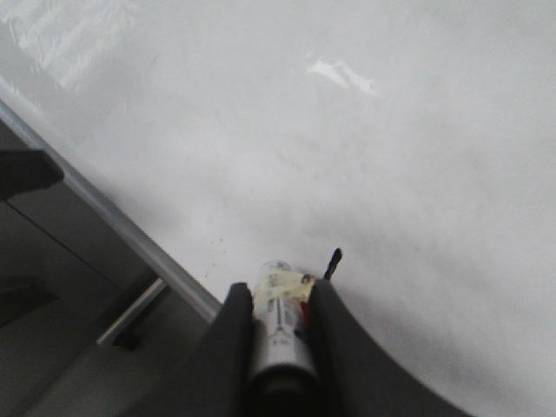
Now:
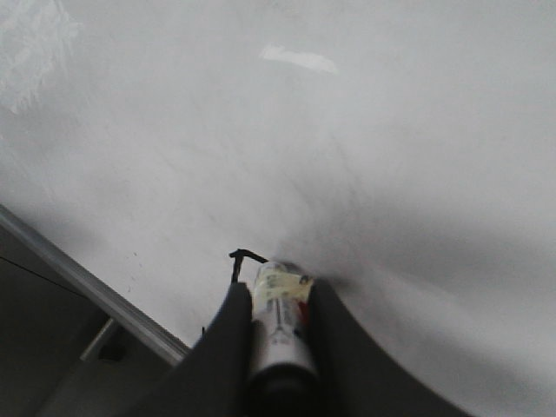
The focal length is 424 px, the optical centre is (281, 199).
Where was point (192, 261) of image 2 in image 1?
[283, 254]
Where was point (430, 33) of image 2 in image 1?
out of view
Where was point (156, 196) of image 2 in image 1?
[257, 186]
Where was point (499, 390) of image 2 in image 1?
out of view
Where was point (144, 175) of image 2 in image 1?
[248, 164]
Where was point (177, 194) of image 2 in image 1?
[281, 186]
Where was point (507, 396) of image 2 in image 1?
out of view
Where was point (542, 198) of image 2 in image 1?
out of view
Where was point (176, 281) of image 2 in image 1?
hidden
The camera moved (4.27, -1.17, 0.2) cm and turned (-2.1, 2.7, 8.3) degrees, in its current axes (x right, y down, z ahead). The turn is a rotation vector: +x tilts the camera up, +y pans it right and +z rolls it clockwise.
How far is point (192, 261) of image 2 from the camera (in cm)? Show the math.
In image 1: (283, 254)
Lens distortion: small
Corrected for the turn = (283, 254) rotated by (2.1, -2.7, -8.3) degrees = (270, 239)
Shift in x = 270 - 192 = 78 px
Pixels from centre = 270 - 281 = -11 px
Depth = (focal length * move right - pixels from centre * move ahead) / shift = (424 * 4.27 - (-11) * 0.2) / 78 = (1810.48 - (-2.2)) / 78 = 1812.68 / 78 = 23.2 cm
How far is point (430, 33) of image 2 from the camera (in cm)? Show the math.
In image 1: out of view, so can't triangulate
Depth ≈ 13.8 cm
